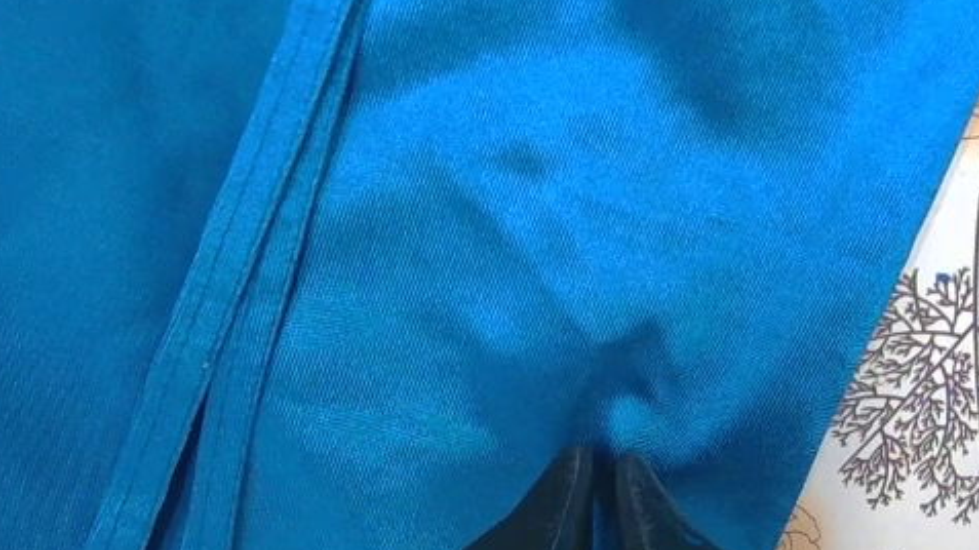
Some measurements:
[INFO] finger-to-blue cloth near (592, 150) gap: 57 mm
